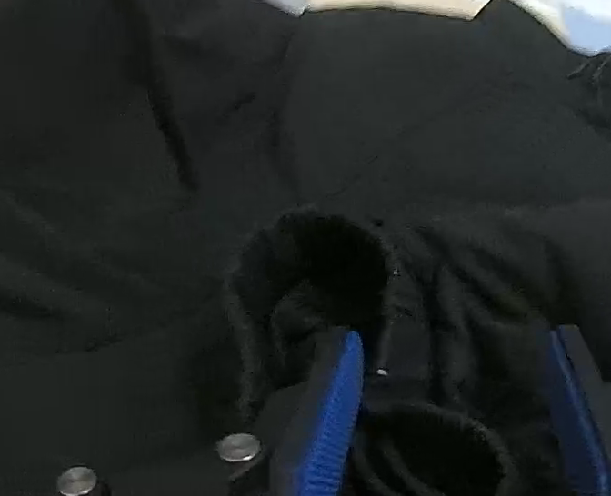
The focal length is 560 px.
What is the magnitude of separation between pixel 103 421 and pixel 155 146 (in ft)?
0.345

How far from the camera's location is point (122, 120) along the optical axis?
20.1cm

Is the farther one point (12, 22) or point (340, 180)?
point (340, 180)

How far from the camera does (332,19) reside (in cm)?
30.5

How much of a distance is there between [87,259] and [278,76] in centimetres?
13.3

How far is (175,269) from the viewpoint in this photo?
0.610 ft

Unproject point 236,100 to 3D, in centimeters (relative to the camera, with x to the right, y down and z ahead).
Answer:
(-3.1, -6.2, 23.6)

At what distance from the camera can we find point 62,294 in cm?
16.2

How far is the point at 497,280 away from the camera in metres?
0.159

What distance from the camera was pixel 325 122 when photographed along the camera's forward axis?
0.255 m

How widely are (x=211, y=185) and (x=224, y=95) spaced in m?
0.042

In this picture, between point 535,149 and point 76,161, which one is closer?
point 76,161

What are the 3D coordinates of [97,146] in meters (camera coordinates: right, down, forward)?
(-0.078, -0.034, 0.195)

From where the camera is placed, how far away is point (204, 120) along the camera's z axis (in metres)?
0.222

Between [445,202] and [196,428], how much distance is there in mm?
147

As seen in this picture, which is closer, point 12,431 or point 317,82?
point 12,431

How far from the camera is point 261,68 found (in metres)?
0.249
